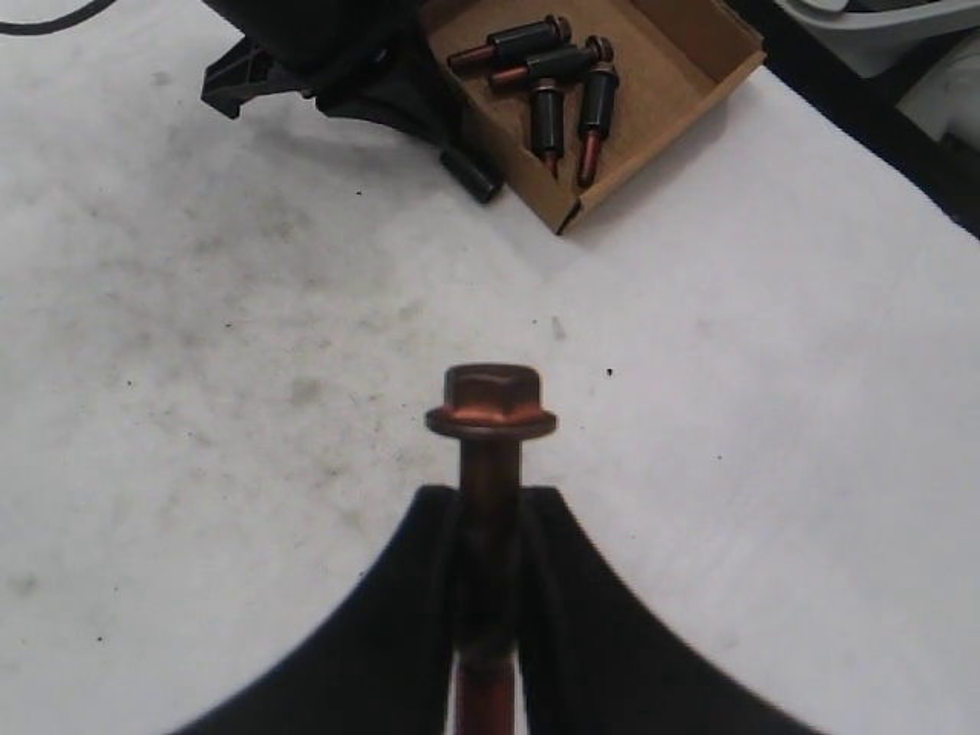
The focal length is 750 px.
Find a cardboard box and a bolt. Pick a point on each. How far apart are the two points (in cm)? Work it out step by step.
Cardboard box: at (685, 52), depth ≈ 45.7 cm
Bolt: at (567, 62), depth ≈ 42.5 cm
Difference across the image ≈ 7.6 cm
Depth difference = 45.7 - 42.5 = 3.2 cm
Distance = √(difference across the image² + depth difference²) = √(7.6² + 3.2²) = 8.2 cm
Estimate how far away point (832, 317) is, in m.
0.422
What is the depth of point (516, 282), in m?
0.398
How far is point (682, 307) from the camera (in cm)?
40.9
